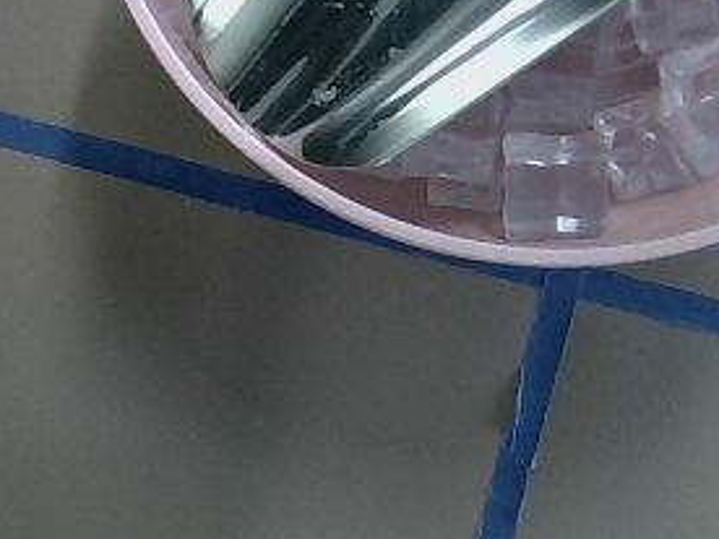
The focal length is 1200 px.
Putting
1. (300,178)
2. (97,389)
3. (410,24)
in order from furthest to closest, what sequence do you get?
1. (97,389)
2. (410,24)
3. (300,178)

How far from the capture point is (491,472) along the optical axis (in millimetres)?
343

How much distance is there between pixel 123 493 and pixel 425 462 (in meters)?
0.086

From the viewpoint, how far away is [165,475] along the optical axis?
13.22 inches

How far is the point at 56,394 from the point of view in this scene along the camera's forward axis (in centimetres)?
33.6

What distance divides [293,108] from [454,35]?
0.041 meters

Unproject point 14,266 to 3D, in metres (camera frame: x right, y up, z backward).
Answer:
(-0.099, 0.001, -0.340)

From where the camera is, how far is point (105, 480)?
0.334 meters

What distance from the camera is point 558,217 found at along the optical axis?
0.997 ft

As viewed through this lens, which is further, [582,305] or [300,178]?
[582,305]

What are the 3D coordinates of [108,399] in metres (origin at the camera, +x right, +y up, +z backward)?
(-0.072, -0.037, -0.337)

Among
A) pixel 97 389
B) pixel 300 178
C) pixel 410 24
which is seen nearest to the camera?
pixel 300 178

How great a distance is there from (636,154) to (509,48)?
0.049 m

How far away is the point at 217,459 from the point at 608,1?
0.522ft

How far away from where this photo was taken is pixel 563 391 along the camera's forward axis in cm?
34.7

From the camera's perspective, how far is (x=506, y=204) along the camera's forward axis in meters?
0.304

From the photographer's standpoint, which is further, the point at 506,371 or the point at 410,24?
the point at 506,371

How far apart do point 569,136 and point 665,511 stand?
0.112 meters

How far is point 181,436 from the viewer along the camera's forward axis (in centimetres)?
33.8

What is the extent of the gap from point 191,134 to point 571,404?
5.25 inches

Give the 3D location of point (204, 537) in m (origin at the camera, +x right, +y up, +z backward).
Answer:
(-0.044, -0.076, -0.334)

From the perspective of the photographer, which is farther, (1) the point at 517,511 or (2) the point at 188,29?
(1) the point at 517,511

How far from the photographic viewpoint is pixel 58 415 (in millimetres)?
336
